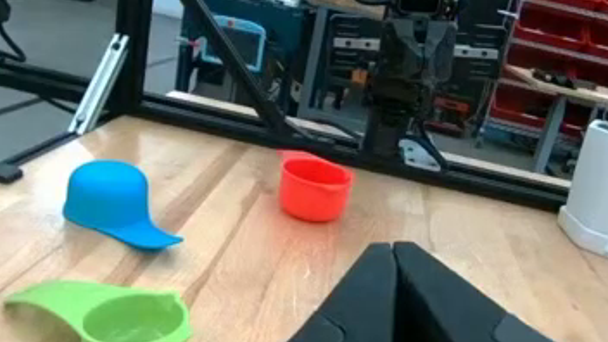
- How far sideways must you move the gripper to be aligned with the green cup? Give it in millimeters. Number only. Positive means right.
= -136
- In this picture, how far from the camera is the green cup? Give it in millimeters. Number only.
= 341
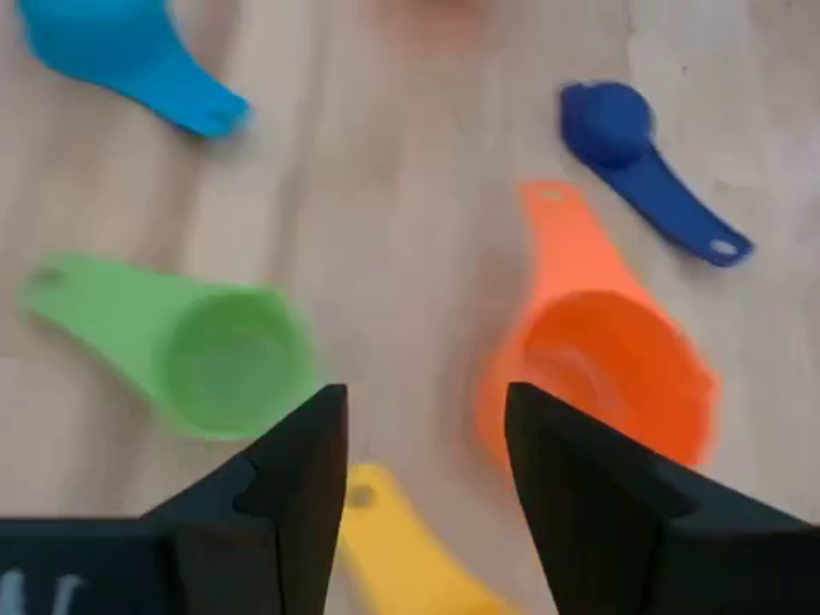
- How far sideways must you move the gripper to be aligned with the green cup? Give it in millimeters. Number only. Count right as positive.
= -78
- In this picture, how far from the camera is the yellow handle @ [412, 581]? Give it in millimeters. Number only.
= 217
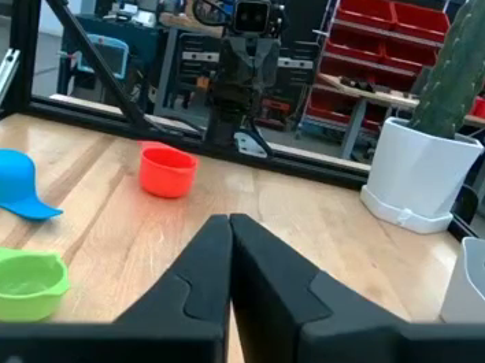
- How far sideways must you move the gripper to be aligned with the green cup? Give it in millimeters. Number only. Count right as positive.
= -136
- In this picture, how far from the camera is the green cup? Give it in millimeters. Number only.
= 341
